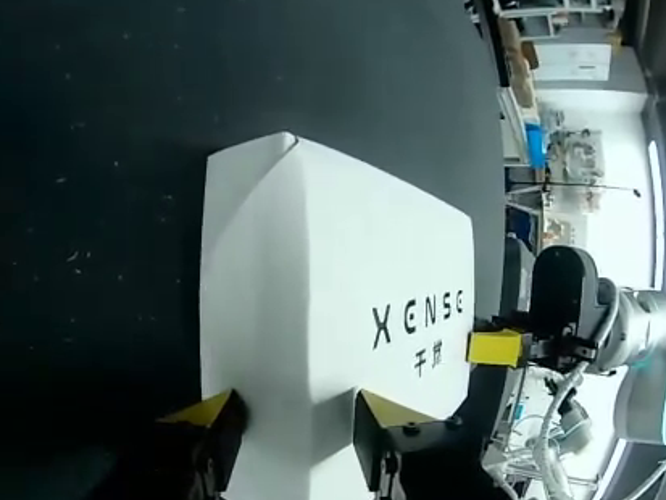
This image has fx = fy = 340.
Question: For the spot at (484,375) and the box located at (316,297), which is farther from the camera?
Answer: spot at (484,375)

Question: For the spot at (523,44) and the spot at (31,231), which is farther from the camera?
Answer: spot at (523,44)

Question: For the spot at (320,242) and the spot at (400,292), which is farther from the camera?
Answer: spot at (400,292)

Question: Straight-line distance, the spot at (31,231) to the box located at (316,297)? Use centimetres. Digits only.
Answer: 9

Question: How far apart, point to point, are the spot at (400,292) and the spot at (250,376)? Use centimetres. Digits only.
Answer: 7

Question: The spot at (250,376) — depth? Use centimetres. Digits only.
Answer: 10

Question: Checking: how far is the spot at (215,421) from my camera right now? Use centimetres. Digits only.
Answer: 8

